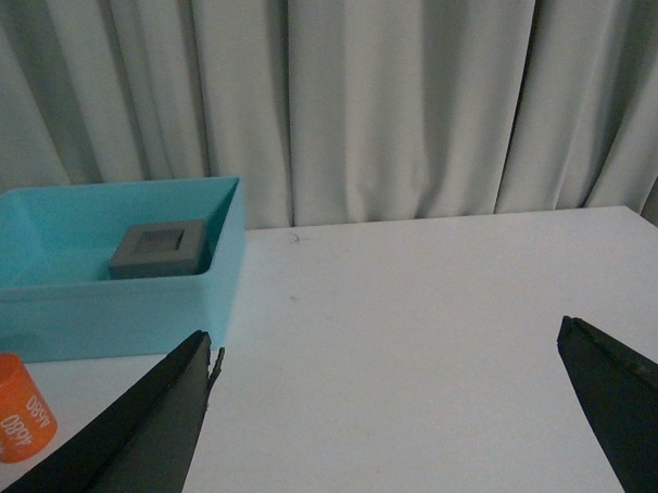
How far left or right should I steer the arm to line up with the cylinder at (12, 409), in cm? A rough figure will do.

26 cm left

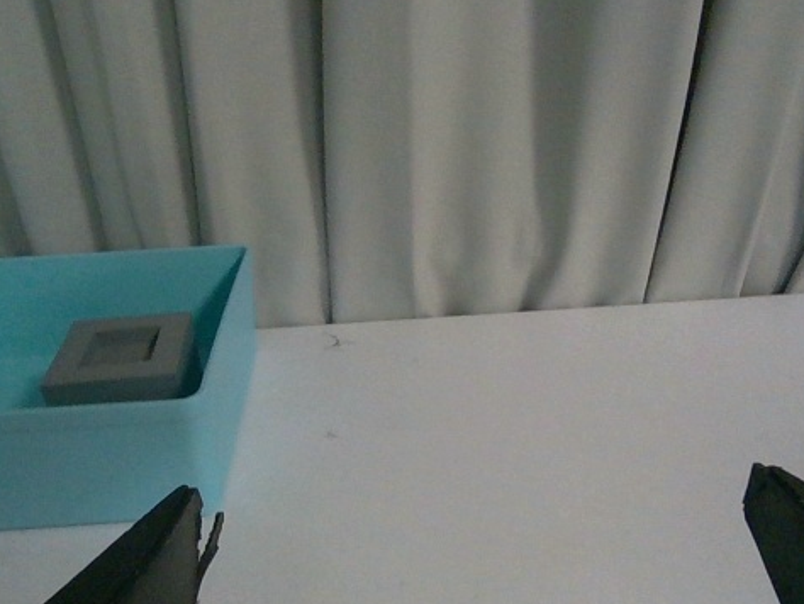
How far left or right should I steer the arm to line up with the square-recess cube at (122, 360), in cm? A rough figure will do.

20 cm left

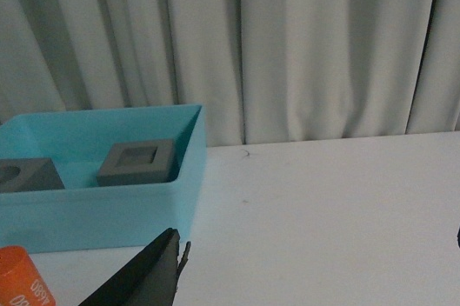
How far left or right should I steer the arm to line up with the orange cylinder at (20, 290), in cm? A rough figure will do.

26 cm left

